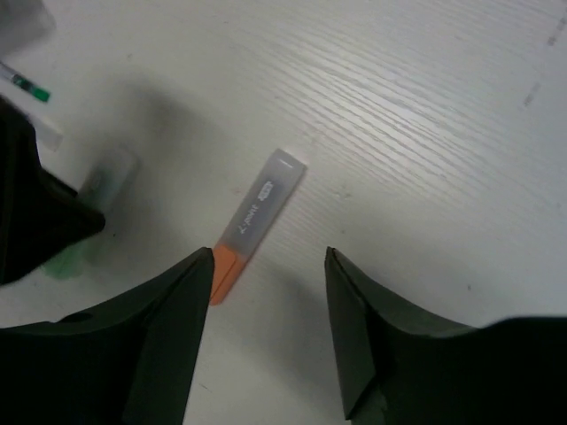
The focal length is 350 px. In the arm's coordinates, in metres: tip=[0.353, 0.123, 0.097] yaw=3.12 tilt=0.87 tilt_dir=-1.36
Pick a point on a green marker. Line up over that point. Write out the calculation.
Green marker: pixel (44, 93)
Where the gripper would land: (306, 237)
Gap right in the image ≈ -0.211 m
Gap up in the image ≈ 0.107 m
Image right, in the arm's axes = (cos(yaw), sin(yaw)) = (cos(3.12), sin(3.12)) = (-1.000, 0.022)
Image up, in the arm's axes = (-sin(yaw), cos(yaw)) = (-0.022, -1.000)
Move = gap right × image right + gap up × image up = -0.211 × (-1.000, 0.022) + 0.107 × (-0.022, -1.000) = (0.209, -0.112) m
Goal = tip + move = (0.353, 0.123) + (0.209, -0.112) = (0.562, 0.011) m
Length of the move = √(0.209² + (-0.112)²) = 0.237 m
Lined up before moving (within 0.02 m)? 0.237 ≥ 0.02, so no
